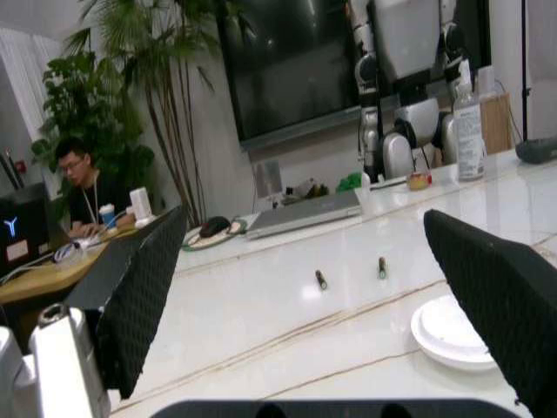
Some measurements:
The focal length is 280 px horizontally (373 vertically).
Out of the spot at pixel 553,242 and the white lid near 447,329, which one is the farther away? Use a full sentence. Out of the spot at pixel 553,242 and the white lid near 447,329, the one further from the camera is the spot at pixel 553,242.
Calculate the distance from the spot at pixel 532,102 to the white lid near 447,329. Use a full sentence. Taking depth into account, the spot at pixel 532,102 and the white lid near 447,329 are 213 centimeters apart.
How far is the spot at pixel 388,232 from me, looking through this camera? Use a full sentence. Measured from the camera, the spot at pixel 388,232 is 58 centimeters away.
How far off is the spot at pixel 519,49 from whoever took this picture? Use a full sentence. The spot at pixel 519,49 lies at roughly 184 centimeters from the camera.
